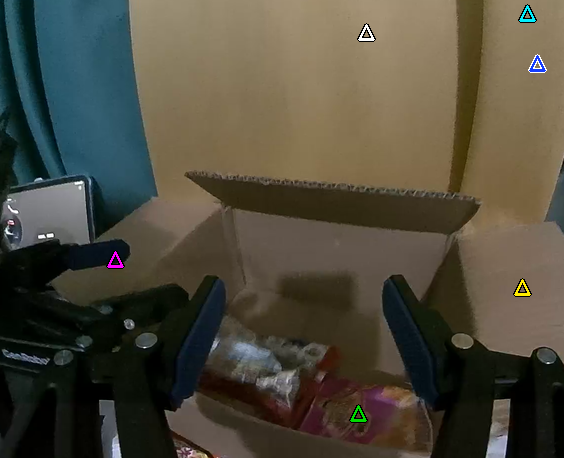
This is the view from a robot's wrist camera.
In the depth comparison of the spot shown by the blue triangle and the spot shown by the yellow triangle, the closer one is the spot shown by the blue triangle.
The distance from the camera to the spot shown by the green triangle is 220 mm.
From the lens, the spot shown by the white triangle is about 233 mm away.
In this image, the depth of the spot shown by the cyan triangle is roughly 124 mm.
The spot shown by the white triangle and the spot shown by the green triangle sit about 339 mm from each other.
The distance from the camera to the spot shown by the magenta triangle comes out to 221 mm.
